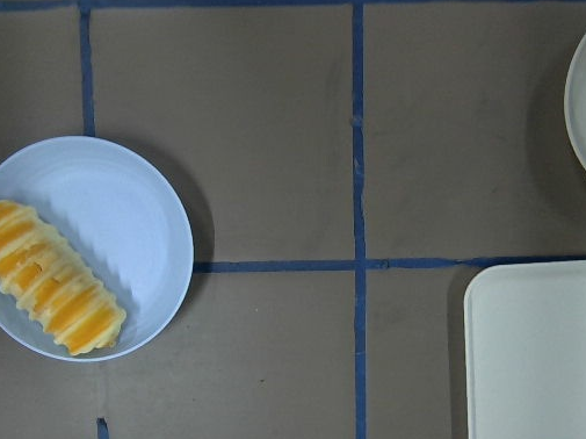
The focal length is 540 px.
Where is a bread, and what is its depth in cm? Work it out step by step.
Position in the image: (22, 250)
Endpoints: (18, 307), (75, 251)
Size in pixels = √((75 − 18)² + (307 − 251)²) = 80 px
True size ≈ 6.6 cm
Depth = focal length × true size / size in pixels = 540 × 6.6 / 80 = 44.5 cm
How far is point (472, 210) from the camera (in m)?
0.496
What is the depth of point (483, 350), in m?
0.506
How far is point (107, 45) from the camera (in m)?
0.480
